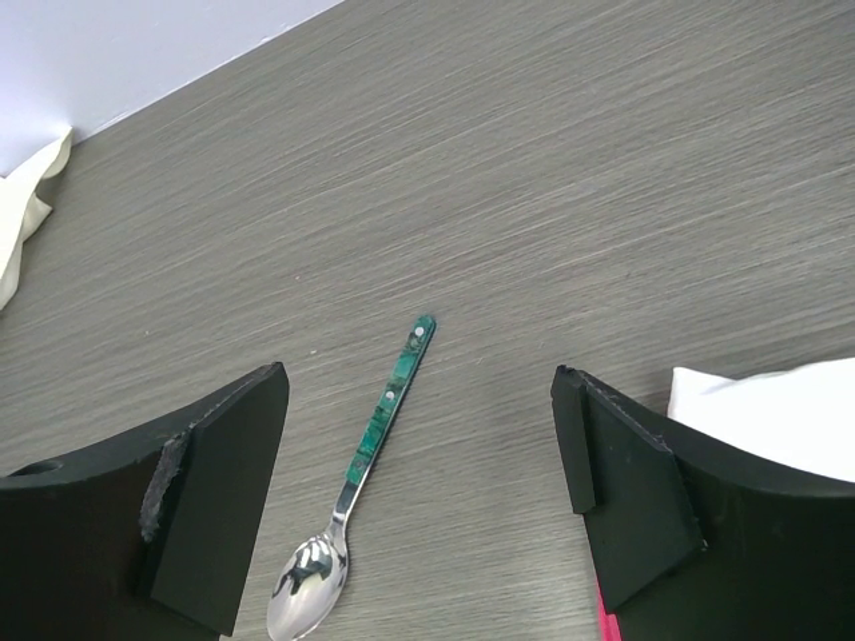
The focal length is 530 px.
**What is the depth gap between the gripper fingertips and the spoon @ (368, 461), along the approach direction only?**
about 5.8 cm

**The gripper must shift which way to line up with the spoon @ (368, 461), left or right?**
left

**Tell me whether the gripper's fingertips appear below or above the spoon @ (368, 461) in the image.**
above

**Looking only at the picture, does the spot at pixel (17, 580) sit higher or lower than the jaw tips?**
lower

